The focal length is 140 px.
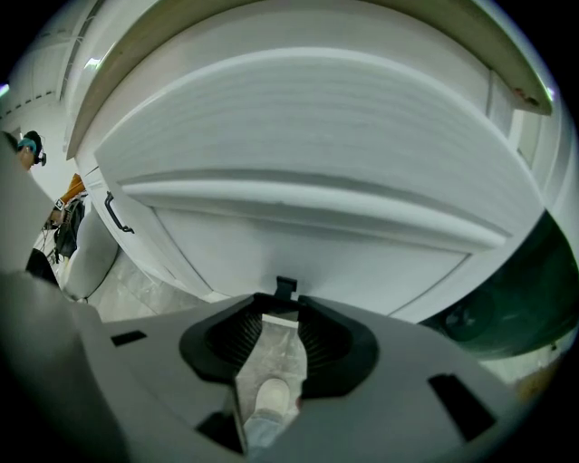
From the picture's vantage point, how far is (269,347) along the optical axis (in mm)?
455

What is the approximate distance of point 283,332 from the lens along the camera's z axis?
0.502 meters

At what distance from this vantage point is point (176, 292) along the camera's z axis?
56.7 centimetres

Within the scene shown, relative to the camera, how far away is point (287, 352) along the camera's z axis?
438mm
